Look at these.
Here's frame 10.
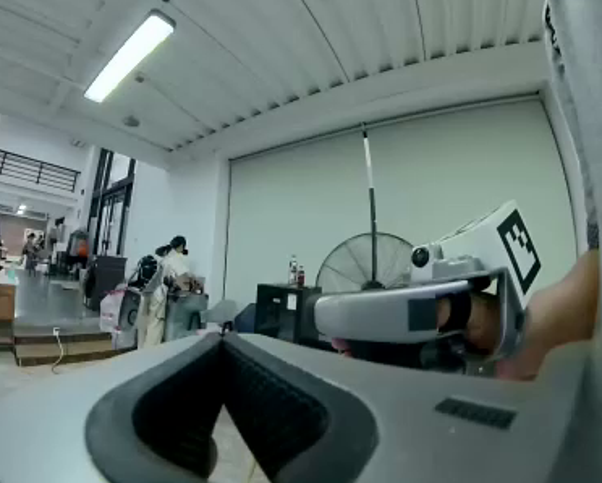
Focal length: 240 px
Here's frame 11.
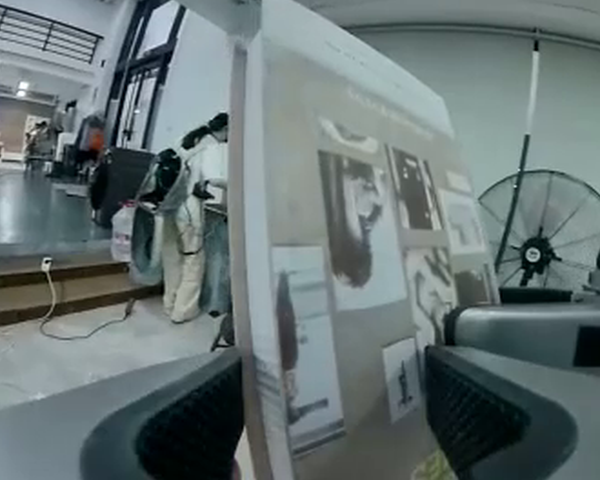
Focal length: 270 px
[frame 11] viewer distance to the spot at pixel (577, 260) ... 0.90 m
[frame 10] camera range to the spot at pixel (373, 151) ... 2.34 m
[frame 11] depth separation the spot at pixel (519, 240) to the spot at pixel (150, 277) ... 1.04 m
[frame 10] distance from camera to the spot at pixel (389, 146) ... 2.27 m
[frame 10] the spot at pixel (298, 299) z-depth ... 1.75 m
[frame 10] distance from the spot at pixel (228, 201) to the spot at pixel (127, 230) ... 2.46 m
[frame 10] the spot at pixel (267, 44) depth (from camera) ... 1.59 m
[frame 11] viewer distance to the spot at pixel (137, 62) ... 4.42 m
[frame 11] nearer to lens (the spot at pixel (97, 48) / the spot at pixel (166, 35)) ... the spot at pixel (166, 35)
